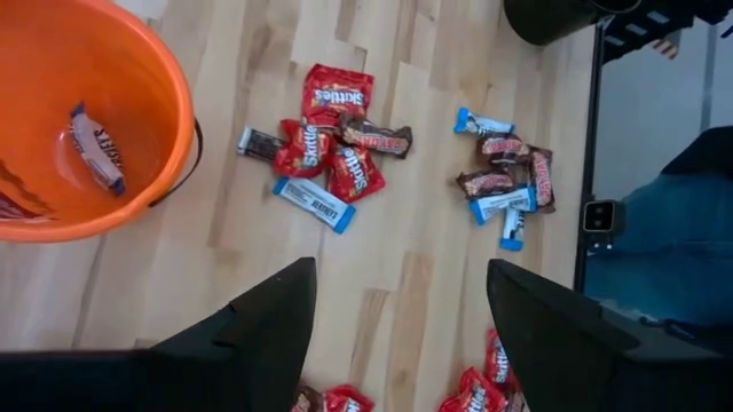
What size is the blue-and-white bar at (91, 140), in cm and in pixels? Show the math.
Real size ≈ 7.8 cm
Edge pixels: (73, 113), (124, 190)
Size in the image = sqrt((124 - 73)^2 + (190 - 113)^2) = 92 px
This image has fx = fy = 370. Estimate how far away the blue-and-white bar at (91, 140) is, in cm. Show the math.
Distance from the camera = focal length * real size / size in the image = 370 * 7.8 / 92 = 31.4 cm
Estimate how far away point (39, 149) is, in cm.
31.6
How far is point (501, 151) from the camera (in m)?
0.482
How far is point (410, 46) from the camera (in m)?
0.477
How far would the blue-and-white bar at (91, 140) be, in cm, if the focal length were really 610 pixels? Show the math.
Distance from the camera = focal length * real size / size in the image = 610 * 7.8 / 92 = 51.7 cm
